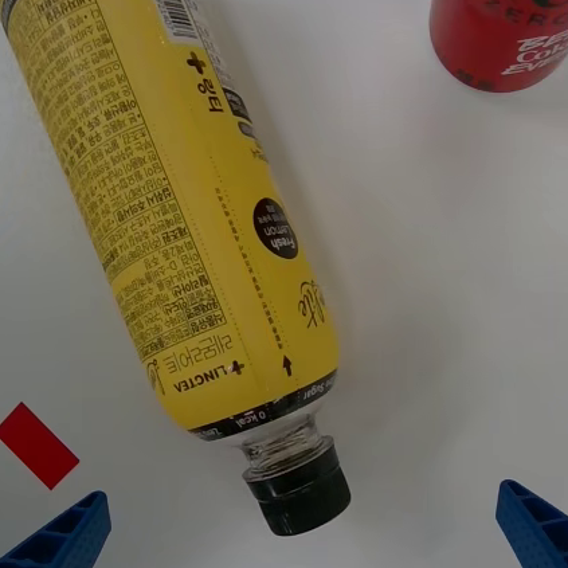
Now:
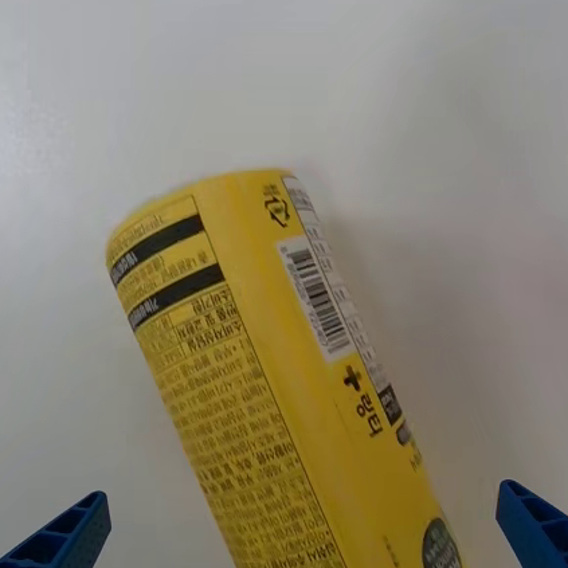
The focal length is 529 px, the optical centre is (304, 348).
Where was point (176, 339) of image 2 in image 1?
[36, 15]
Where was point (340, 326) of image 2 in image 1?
[188, 22]
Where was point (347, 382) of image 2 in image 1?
[190, 62]
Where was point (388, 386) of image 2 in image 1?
[237, 94]
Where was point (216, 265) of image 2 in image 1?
out of view
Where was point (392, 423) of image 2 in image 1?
[235, 115]
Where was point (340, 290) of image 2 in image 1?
[193, 2]
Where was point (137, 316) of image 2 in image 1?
[6, 8]
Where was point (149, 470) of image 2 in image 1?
[43, 236]
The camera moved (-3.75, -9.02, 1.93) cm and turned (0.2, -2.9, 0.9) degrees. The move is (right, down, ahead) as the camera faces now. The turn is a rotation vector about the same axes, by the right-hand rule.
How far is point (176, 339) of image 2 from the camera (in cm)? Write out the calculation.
Match in image 1: (36, 15)
Lens distortion: small
Corrected for the turn = (36, 15) rotated by (-0.2, 2.9, -0.9) degrees = (64, 29)
Parallax in y = 29 − 339 = -310 px
Pixels from centre = 29 − 348 = -319 px
Depth = (focal length × move down − pixels from centre × move ahead) / parallax = (529 × (-9.02) − (-319) × 1.93) / (-310) = (-4771.58 − (-615.67)) / (-310) = -4155.91 / (-310) = 13.4 cm
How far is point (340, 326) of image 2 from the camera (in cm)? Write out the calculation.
Match in image 1: (188, 22)
Lens distortion: small
Corrected for the turn = (188, 22) rotated by (-0.2, 2.9, -0.9) degrees = (211, 29)
Parallax in y = 29 − 326 = -297 px
Pixels from centre = 29 − 348 = -319 px
Depth = (focal length × move down − pixels from centre × move ahead) / parallax = (529 × (-9.02) − (-319) × 1.93) / (-297) = (-4771.58 − (-615.67)) / (-297) = -4155.91 / (-297) = 14.0 cm
